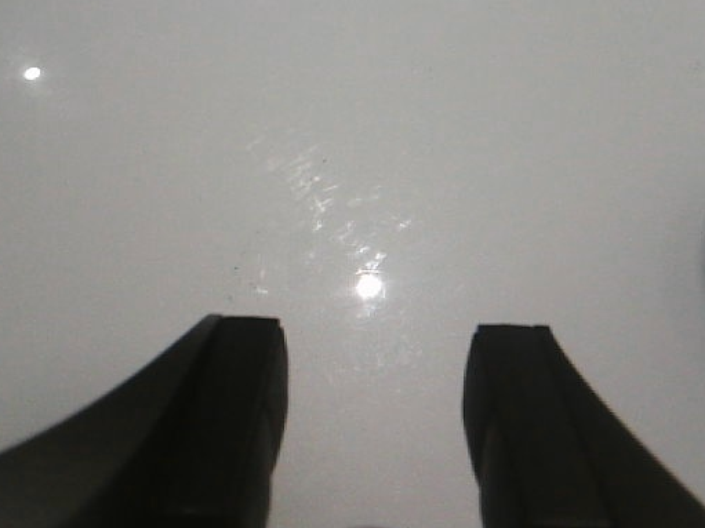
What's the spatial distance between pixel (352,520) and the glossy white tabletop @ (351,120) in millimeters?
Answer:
About 269mm.
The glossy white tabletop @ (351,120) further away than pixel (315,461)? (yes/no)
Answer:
Yes.
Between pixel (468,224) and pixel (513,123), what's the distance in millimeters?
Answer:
Around 91mm, point to point.
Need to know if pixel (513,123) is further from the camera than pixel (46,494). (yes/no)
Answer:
Yes.
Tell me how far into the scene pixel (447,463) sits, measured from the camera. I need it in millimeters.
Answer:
Pixel (447,463) sits about 347mm away.
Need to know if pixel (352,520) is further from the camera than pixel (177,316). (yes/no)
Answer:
No.
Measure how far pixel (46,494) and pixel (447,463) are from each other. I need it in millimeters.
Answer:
approx 298mm
